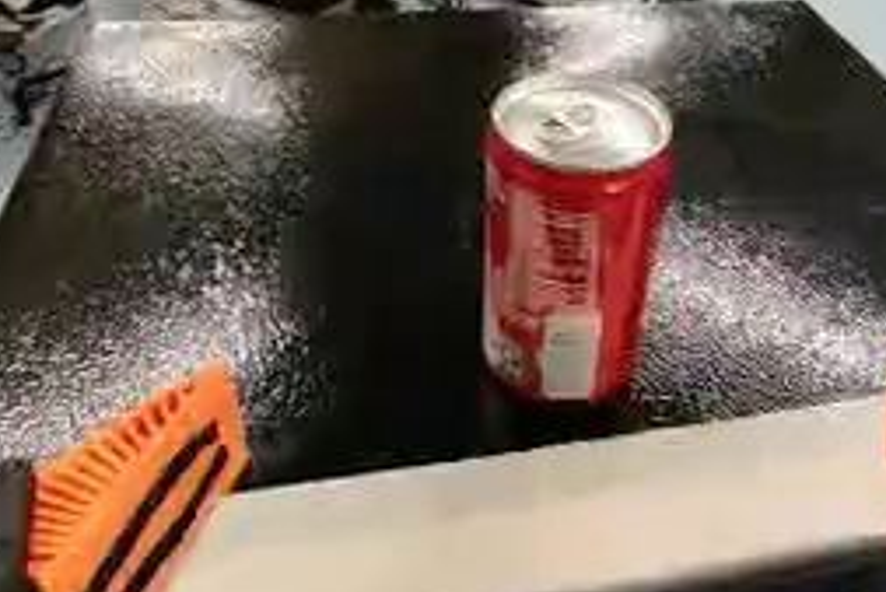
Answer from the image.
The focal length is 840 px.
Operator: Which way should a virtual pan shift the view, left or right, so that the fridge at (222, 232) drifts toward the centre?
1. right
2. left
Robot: 2. left
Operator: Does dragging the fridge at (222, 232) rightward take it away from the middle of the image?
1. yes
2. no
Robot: 2. no
